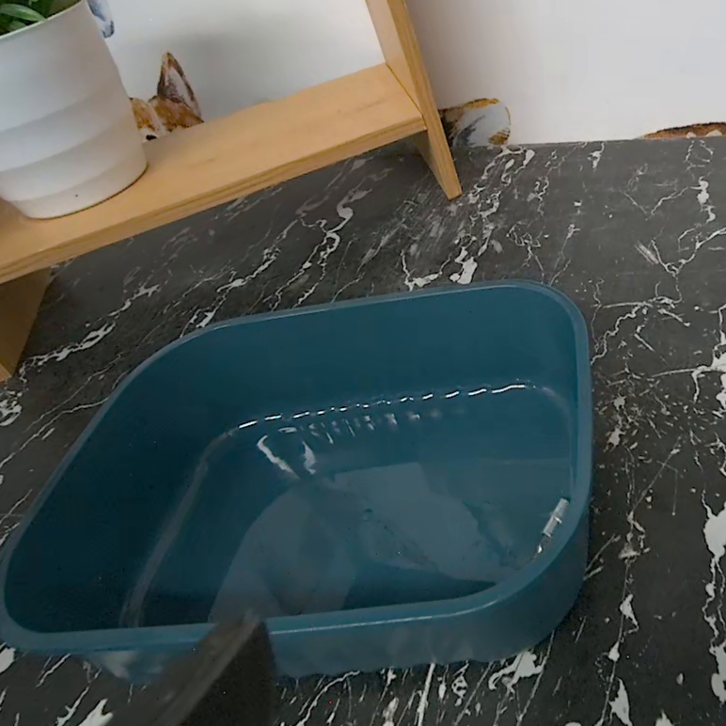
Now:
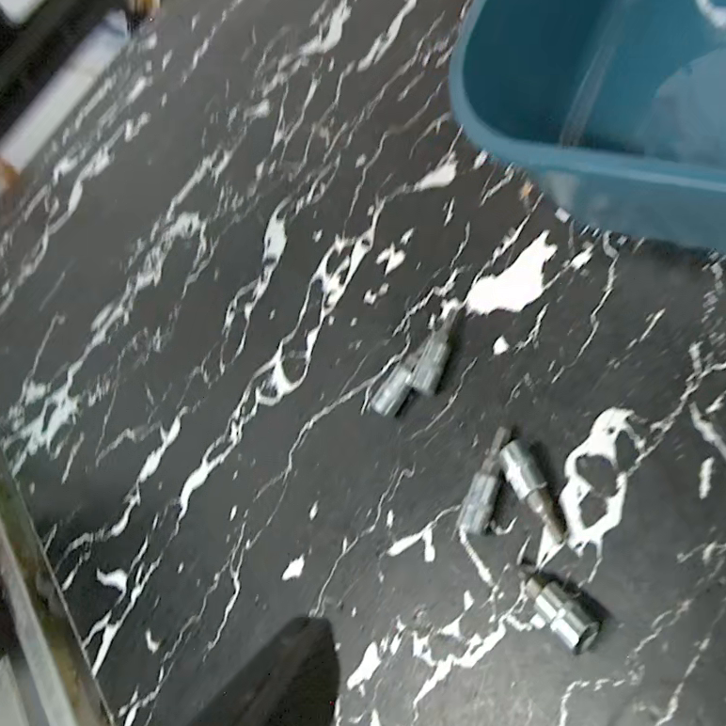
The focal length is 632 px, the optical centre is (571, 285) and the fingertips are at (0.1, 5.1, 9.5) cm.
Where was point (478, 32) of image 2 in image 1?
[27, 536]
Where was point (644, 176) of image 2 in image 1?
[189, 639]
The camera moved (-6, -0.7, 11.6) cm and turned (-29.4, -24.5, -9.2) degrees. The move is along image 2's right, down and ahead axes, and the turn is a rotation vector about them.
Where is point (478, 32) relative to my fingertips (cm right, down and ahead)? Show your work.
Same point in image 1: (27, 536)
Lens distortion: small, but non-square pixels can throw off triangulation
Depth by eye ≈ 22.6 cm
Right of the camera ≈ -3.3 cm
Down from the camera ≈ -8.4 cm
From the fingertips = (right, down, depth) − fingertips = (-3.3, -8.4, 22.6) − (0.1, 5.1, 9.5) = (-3.4, -13.5, 13.1) cm
Would closing now pinch that exact spot? no
